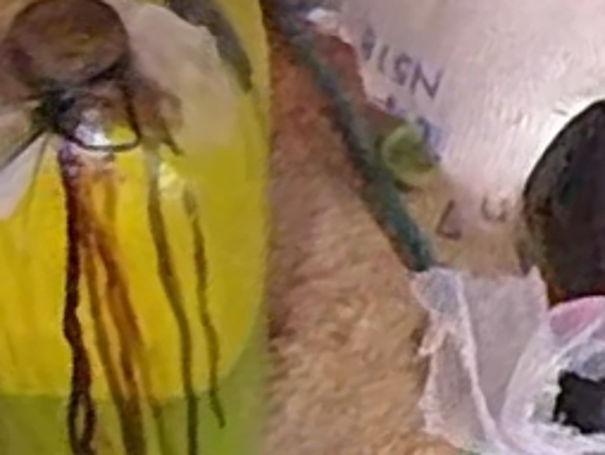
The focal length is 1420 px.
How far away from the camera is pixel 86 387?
1.831 ft

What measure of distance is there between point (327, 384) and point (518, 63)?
17.96 inches

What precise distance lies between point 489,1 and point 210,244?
0.240m

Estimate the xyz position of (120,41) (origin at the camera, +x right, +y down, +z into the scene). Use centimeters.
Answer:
(-6.3, -6.4, 48.7)

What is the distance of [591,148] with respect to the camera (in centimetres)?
31.9

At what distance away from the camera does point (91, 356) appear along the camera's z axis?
1.783ft

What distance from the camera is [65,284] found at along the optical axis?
1.703 ft

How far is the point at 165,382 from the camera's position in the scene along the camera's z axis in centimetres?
55.3

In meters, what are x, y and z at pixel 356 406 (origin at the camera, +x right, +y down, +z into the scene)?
(0.027, 0.091, 0.730)

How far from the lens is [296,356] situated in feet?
2.470

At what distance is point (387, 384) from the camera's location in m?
0.734

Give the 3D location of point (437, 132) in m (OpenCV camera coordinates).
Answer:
(0.030, -0.021, 0.318)

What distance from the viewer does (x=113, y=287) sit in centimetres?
51.8

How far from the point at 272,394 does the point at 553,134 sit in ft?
1.441

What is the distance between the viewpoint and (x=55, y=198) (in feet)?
1.602
